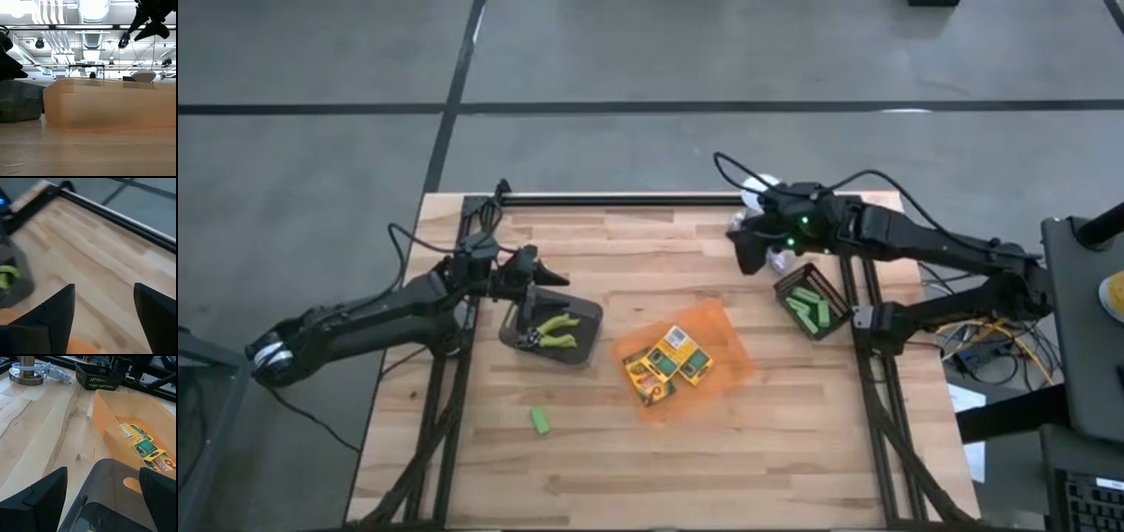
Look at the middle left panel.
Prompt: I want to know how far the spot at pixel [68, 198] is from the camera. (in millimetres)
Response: Approx. 618 mm.

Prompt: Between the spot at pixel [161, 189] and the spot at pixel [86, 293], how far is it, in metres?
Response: Approx. 1.753 m.

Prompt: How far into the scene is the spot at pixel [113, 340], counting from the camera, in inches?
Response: Approx. 13.0 in.

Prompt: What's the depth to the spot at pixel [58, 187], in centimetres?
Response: Approx. 63.6 cm.

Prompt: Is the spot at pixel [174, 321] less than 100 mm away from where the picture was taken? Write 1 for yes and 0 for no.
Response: 1

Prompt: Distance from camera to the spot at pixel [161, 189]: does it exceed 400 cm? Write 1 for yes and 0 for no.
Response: 0

